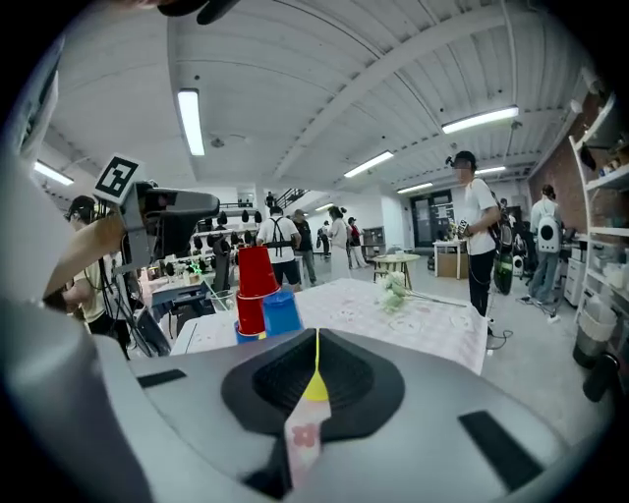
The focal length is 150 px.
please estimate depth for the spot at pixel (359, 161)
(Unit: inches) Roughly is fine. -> 128 inches.
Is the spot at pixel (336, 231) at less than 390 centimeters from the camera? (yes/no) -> Yes.
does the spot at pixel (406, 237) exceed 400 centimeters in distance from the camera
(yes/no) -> Yes.
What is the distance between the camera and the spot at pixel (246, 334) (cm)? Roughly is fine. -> 24 centimeters.
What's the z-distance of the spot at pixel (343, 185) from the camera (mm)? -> 4410 millimeters.
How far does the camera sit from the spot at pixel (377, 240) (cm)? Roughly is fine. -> 473 centimeters.
